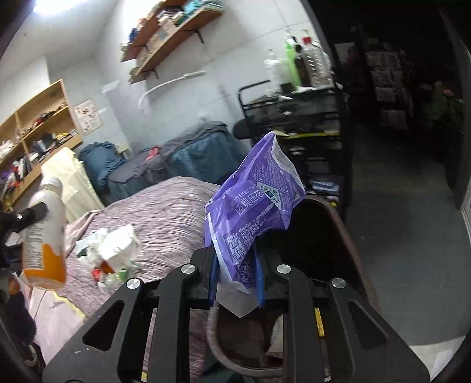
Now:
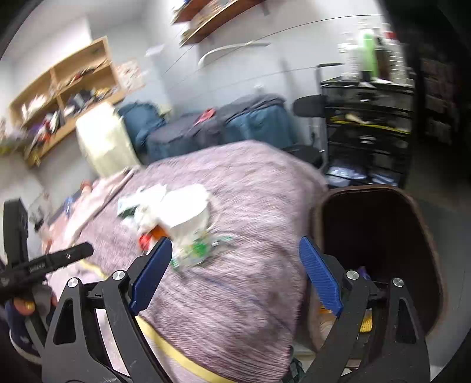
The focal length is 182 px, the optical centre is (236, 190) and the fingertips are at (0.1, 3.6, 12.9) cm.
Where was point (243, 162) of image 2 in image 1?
[163, 200]
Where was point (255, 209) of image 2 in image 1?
[162, 241]
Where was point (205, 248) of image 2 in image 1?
[127, 274]
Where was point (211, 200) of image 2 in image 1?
[135, 237]
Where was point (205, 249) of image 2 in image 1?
[126, 274]
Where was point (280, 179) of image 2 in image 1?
[186, 212]
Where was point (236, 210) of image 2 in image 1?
[150, 243]
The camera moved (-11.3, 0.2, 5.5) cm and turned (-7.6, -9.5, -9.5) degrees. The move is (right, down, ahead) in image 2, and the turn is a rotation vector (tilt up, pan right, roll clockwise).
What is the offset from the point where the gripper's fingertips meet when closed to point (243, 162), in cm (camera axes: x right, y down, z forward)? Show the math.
In image 1: (163, 200)
Lens distortion: too large to triangulate
Depth ≈ 36.8 cm
Right of the camera ≈ 1.3 cm
Down from the camera ≈ -5.9 cm
Offset = (right, down, depth) - fingertips = (1.3, -5.9, 36.8) - (0.1, 3.6, 12.9) = (1.2, -9.5, 23.9) cm
Between the fingers? no
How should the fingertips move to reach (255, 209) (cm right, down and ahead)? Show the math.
In image 1: (162, 241)
Lens distortion: too large to triangulate
Depth ≈ 25.2 cm
Right of the camera = (x - centre x) · depth / focal length = (255 - 236) · 25.2 / 182 = 2.6 cm
Down from the camera = (y - centre y) · depth / focal length = (209 - 190) · 25.2 / 182 = 2.6 cm
Offset = (right, down, depth) - fingertips = (2.6, 2.6, 25.2) - (0.1, 3.6, 12.9) = (2.5, -1.0, 12.3) cm
Between the fingers? no
